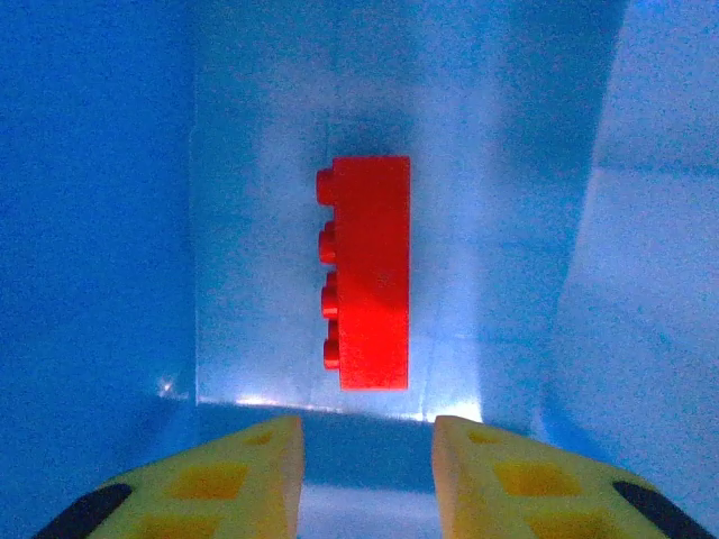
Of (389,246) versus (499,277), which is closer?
(389,246)

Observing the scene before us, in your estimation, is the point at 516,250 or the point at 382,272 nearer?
the point at 382,272

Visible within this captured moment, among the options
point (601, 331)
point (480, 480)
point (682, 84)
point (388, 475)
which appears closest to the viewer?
point (480, 480)

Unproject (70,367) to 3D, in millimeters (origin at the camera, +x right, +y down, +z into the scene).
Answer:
(-58, 19, 87)

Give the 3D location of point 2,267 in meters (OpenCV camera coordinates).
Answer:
(-0.057, -0.001, 0.069)

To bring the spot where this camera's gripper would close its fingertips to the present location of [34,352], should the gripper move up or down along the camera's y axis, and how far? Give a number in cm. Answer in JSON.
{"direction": "up", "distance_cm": 2.1}

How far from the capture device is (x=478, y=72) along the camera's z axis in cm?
13.2

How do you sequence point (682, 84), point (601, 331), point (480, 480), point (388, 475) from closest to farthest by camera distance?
point (480, 480) < point (682, 84) < point (601, 331) < point (388, 475)

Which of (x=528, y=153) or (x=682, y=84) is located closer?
(x=682, y=84)

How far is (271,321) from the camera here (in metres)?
0.154

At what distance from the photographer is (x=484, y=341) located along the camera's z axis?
156 mm

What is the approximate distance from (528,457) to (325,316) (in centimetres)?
6.9

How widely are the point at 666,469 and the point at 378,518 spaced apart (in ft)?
0.375

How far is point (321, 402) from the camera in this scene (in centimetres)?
16.3

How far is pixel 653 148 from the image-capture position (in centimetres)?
11.4

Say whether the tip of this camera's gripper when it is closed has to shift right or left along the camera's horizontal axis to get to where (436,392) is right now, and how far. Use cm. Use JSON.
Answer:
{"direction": "right", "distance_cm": 2.6}

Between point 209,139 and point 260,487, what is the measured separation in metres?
0.110

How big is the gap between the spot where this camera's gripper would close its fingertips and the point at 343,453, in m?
0.083

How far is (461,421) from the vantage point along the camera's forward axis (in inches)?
3.33

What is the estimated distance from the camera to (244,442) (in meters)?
0.076

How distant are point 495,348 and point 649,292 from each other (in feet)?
0.184

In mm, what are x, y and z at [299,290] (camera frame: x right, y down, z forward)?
(-21, 6, 151)

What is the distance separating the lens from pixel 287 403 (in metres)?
0.163

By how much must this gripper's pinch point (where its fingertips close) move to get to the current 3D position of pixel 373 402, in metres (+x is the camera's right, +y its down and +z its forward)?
(0.003, 0.013, 0.070)

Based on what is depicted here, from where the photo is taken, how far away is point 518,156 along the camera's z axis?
0.454ft

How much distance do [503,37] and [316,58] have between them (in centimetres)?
5.6
